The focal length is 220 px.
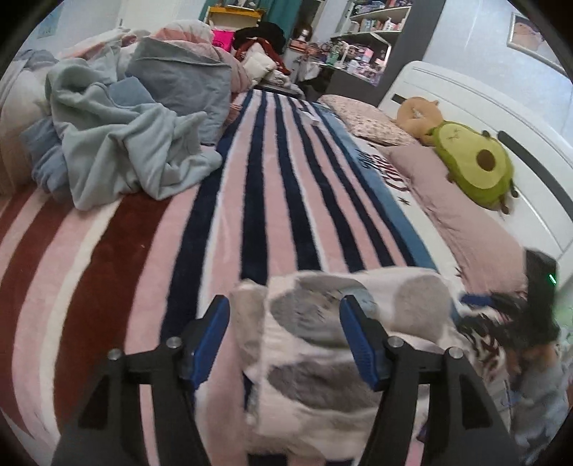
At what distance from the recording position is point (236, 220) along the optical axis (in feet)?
0.929

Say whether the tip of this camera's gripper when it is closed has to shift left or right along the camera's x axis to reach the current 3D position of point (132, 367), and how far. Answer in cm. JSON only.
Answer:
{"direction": "left", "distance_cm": 5.6}

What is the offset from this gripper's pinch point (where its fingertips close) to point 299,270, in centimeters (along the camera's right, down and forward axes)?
(1.8, -0.1, 12.7)

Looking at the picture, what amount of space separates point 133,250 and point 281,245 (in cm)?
17.8

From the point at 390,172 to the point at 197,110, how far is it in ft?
1.927

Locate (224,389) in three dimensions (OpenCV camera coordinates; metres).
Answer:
(-0.049, 0.119, 0.144)

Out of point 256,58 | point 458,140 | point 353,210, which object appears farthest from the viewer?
point 256,58

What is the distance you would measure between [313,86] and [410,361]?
1.912m

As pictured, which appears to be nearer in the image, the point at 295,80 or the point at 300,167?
the point at 300,167

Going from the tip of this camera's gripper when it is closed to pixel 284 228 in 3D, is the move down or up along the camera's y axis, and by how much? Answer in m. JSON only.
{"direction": "up", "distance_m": 0.052}

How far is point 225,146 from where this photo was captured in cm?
42.9

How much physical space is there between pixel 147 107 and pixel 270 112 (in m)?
0.582

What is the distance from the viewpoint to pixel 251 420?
13.1cm

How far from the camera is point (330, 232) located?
325 millimetres

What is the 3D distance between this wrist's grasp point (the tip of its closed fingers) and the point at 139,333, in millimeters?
135

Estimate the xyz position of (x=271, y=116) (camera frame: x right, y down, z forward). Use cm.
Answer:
(-4.6, -44.3, 69.0)

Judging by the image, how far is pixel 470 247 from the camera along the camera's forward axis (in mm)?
370

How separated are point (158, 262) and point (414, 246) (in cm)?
42.8

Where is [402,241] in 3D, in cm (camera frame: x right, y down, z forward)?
(22.5, 0.1, 37.7)

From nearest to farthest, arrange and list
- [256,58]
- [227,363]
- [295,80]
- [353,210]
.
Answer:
[227,363] < [353,210] < [256,58] < [295,80]

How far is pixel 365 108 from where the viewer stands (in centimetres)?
106.7

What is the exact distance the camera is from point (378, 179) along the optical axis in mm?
561

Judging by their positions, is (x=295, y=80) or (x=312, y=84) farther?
(x=295, y=80)

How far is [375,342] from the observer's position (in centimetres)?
7.6

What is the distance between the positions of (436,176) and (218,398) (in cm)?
76.3

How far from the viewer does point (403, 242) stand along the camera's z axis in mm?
377
